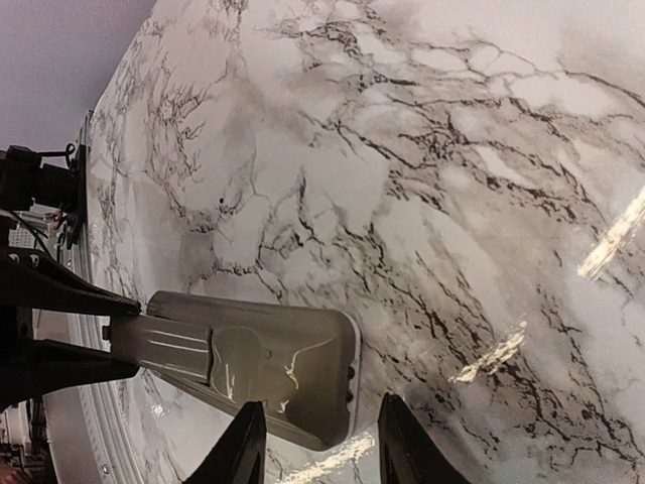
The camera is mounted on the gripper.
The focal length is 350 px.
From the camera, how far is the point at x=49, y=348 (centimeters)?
13.1

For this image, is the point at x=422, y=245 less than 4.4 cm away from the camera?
no

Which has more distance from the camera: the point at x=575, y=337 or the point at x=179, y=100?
point at x=179, y=100

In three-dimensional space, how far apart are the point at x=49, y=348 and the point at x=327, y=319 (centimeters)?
13.9

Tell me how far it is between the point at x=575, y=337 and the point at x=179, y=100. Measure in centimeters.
28.2

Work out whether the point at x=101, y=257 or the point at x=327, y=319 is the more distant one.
point at x=101, y=257

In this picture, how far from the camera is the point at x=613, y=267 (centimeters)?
6.8

